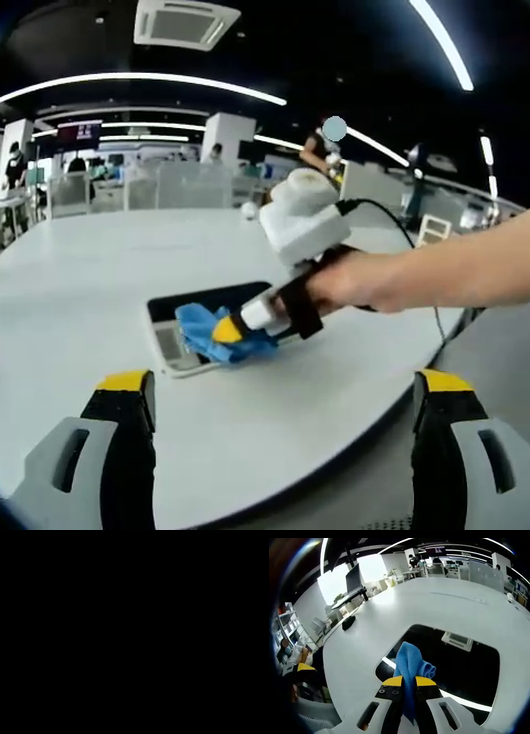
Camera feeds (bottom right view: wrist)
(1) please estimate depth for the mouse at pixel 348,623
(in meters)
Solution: 0.336 m.
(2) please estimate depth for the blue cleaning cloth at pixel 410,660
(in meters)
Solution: 0.116 m.
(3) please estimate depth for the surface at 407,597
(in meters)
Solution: 0.394 m.
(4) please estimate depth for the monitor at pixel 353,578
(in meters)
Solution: 0.528 m.
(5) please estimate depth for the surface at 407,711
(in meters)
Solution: 0.072 m.
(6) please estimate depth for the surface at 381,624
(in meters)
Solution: 0.270 m.
